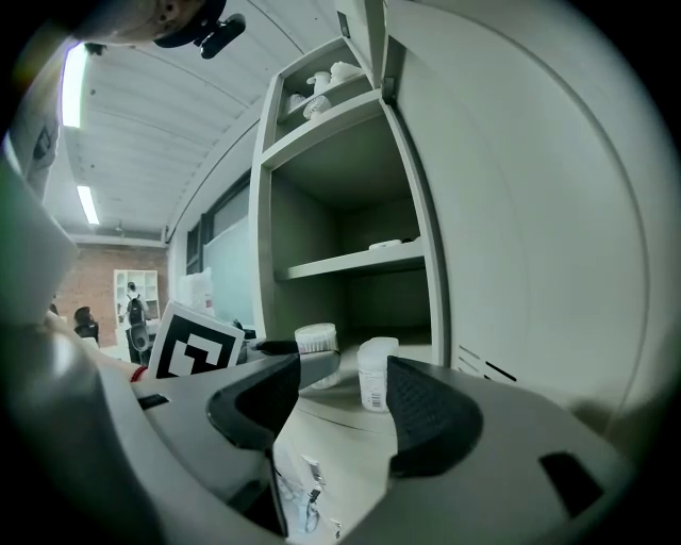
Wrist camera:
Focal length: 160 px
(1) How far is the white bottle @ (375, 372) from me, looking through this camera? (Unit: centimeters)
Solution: 16.8 centimeters
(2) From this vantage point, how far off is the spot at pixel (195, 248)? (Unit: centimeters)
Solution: 225.3 centimeters
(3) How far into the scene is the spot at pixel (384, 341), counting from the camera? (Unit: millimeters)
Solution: 212 millimeters
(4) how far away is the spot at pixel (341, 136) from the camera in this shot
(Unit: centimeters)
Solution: 24.8 centimeters
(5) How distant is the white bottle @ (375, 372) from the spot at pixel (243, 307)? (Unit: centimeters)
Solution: 178.0 centimeters
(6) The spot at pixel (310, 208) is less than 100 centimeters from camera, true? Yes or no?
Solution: yes
